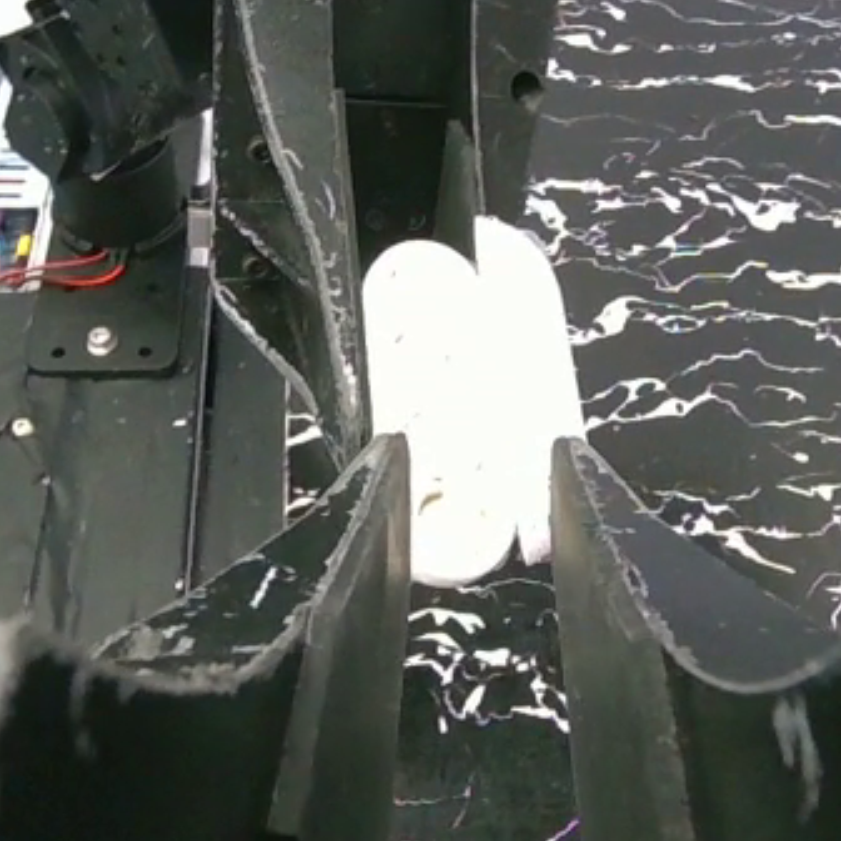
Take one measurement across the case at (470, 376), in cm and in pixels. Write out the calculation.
True size ≈ 6.2 cm
Edges: (452, 248), (498, 567)
Size in pixels = √((498 - 452)² + (567 - 248)²) = 322 px
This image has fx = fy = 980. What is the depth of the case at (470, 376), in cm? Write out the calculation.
Distance = focal length × true size / size in pixels = 980 × 6.2 / 322 = 18.9 cm
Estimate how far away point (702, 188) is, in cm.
61.1
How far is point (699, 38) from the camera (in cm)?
71.0
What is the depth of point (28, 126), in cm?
42.5
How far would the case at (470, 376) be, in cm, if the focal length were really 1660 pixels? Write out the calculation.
Distance = focal length × true size / size in pixels = 1660 × 6.2 / 322 = 32.0 cm
